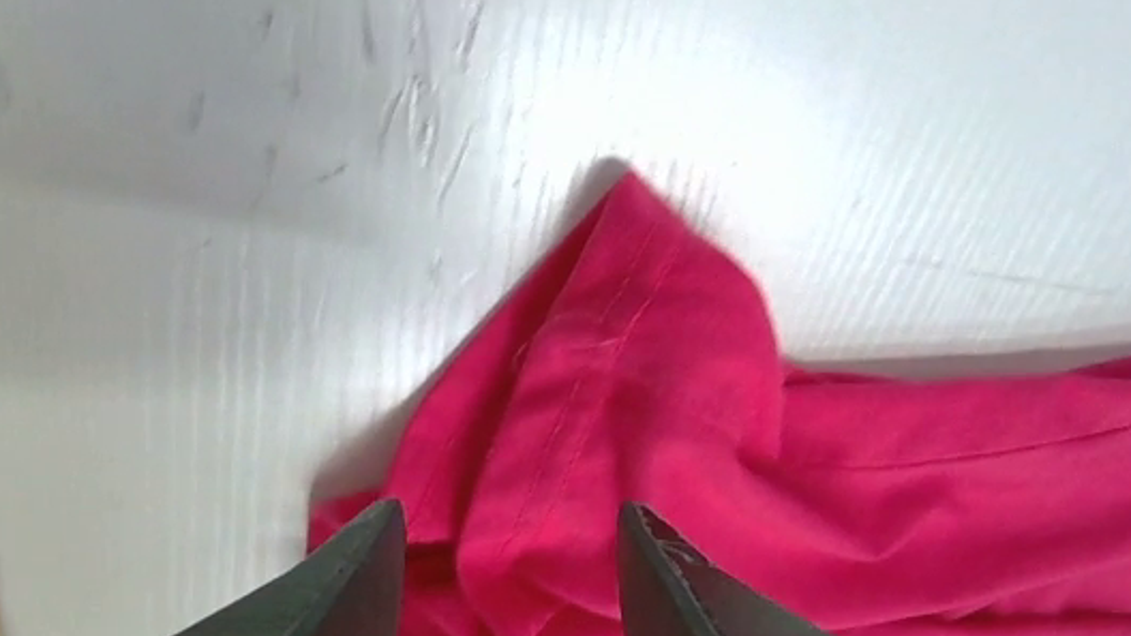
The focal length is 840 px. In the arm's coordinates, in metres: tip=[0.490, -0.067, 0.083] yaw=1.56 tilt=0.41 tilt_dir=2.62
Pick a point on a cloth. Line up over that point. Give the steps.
Cloth: at (990, 534)
Spot straight below the gripper: (455, 360)
Error right in the image: about 0.160 m
Error up in the image: about -0.069 m
Image right, in the arm's axes = (cos(yaw), sin(yaw)) = (cos(1.56), sin(1.56)) = (0.011, 1.000)
Image up, in the arm's axes = (-sin(yaw), cos(yaw)) = (-1.000, 0.011)
Move = error right * image right + error up * image up = 0.160 * (0.011, 1.000) + (-0.069) * (-1.000, 0.011) = (0.071, 0.159) m
Target = tip + move = (0.490, -0.067) + (0.071, 0.159) = (0.561, 0.092) m
Distance to move = sqrt(0.071^2 + 0.159^2) = 0.174 m
Lined up before the move (within 0.02 m)? 0.174 >= 0.02, so no
